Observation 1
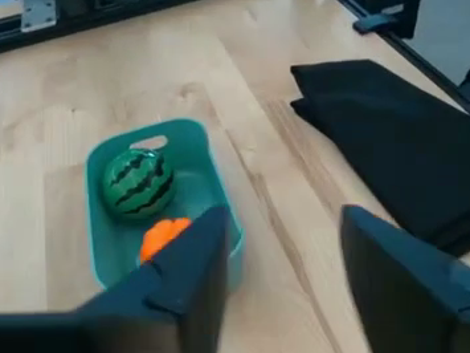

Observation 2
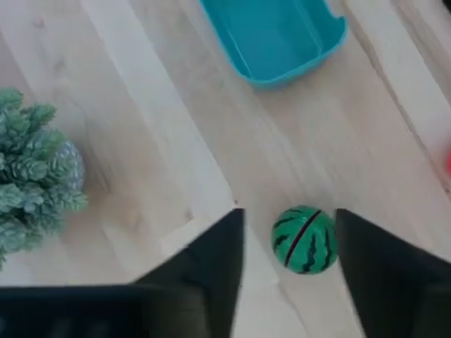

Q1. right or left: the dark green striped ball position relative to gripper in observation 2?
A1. right

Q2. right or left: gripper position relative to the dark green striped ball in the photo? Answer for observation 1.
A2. right

